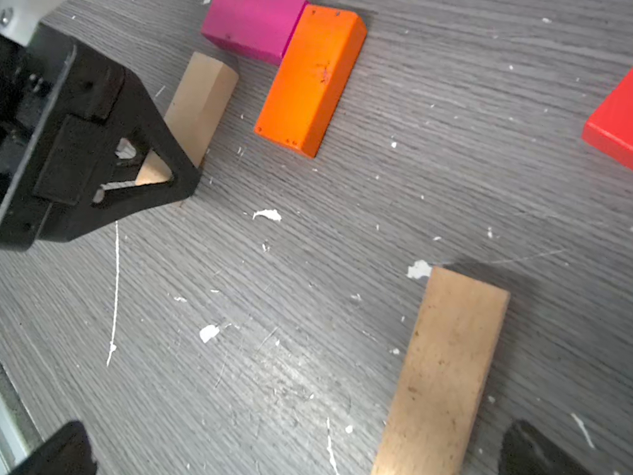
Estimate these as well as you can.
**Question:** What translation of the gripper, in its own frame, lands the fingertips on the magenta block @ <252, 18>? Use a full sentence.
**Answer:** The fingertips will meet the magenta block @ <252, 18> after a gripper-frame move of 1.1 inches left, 2.7 inches up and 6.4 inches forward.

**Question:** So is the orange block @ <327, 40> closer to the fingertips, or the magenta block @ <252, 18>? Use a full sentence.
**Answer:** Measured against the orange block @ <327, 40> and the magenta block @ <252, 18>, the gripper tips sit closer to the orange block.

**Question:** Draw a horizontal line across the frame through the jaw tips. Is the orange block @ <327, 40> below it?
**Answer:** No.

